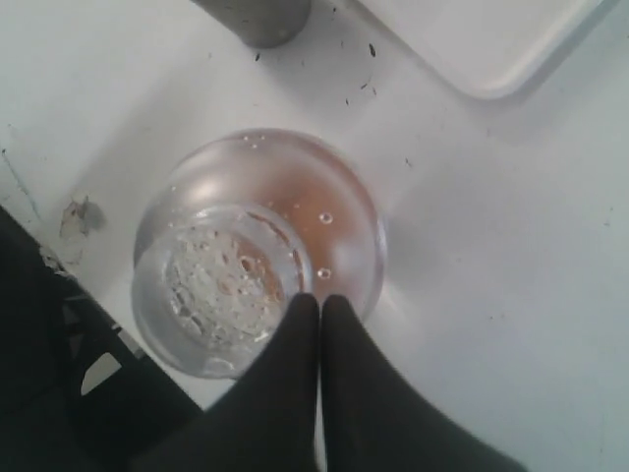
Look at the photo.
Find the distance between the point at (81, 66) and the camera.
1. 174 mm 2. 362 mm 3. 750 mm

2

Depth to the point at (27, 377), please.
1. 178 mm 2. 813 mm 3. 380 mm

3

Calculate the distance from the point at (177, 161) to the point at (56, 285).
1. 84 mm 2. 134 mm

2

